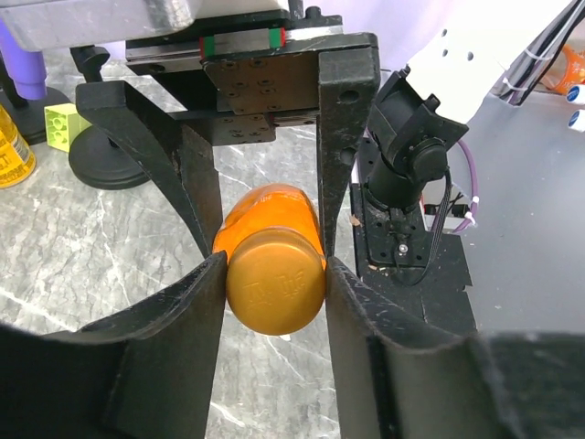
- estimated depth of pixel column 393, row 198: 40.5 cm
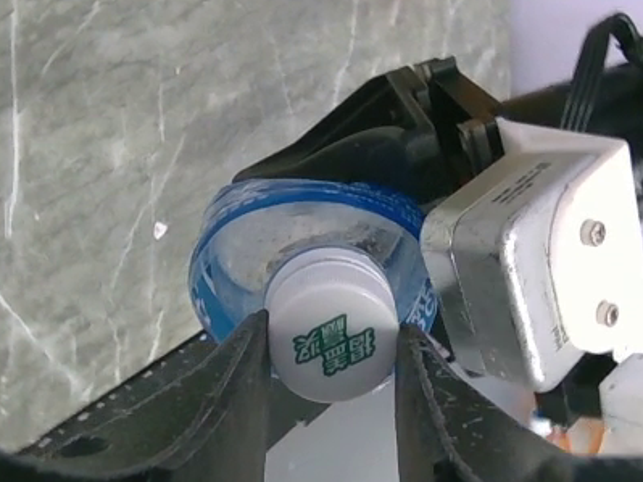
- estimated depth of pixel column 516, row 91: 67.9 cm
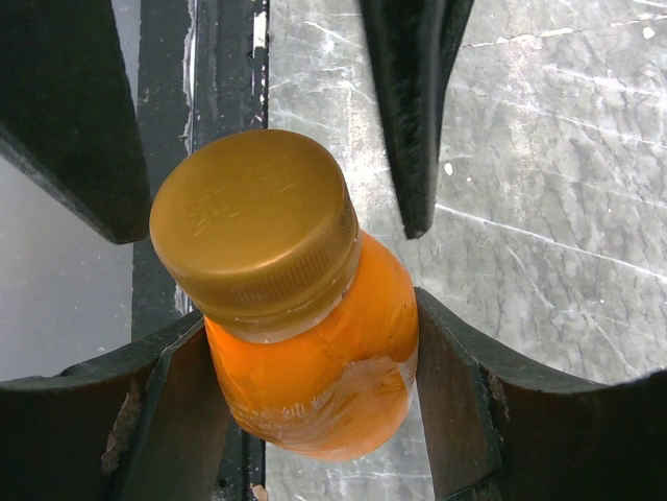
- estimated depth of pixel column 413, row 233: 8.4 cm
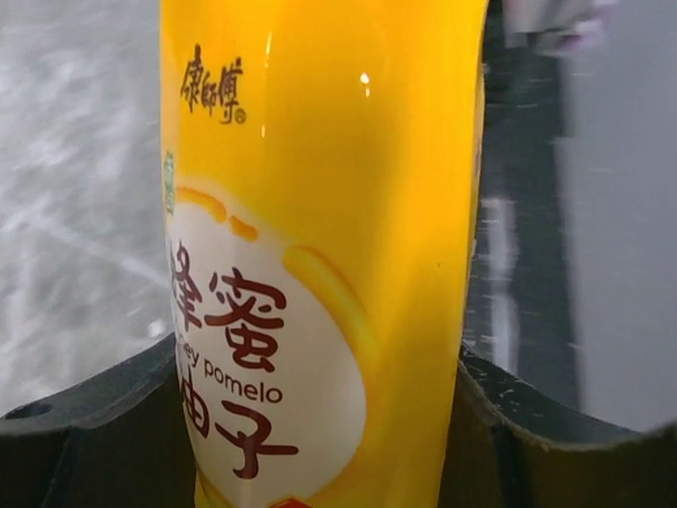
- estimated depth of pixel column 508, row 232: 32.8 cm
